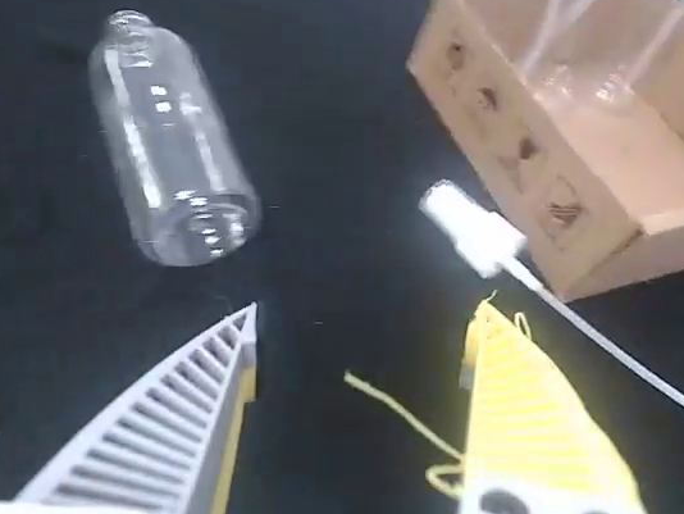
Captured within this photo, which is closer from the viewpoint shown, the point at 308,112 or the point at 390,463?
the point at 390,463

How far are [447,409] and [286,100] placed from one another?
0.163m

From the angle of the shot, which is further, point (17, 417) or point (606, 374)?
point (606, 374)

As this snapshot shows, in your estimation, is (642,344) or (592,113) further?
(592,113)

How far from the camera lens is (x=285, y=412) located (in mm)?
192

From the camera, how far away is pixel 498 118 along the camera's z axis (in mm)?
261

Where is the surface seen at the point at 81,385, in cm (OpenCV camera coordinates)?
(-8.1, 4.0, 18.1)

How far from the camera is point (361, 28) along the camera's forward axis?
0.333 meters

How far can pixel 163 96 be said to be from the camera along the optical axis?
211mm

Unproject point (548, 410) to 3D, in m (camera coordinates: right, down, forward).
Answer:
(0.035, 0.026, 0.099)

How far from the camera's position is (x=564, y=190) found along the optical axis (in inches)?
9.11

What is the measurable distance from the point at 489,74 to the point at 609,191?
0.265 ft

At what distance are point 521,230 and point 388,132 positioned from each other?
3.14 inches

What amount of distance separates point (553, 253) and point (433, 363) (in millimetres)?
72

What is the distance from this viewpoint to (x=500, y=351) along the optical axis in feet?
0.388

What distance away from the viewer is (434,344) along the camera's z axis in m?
0.221

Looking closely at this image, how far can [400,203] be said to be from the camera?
0.852 feet
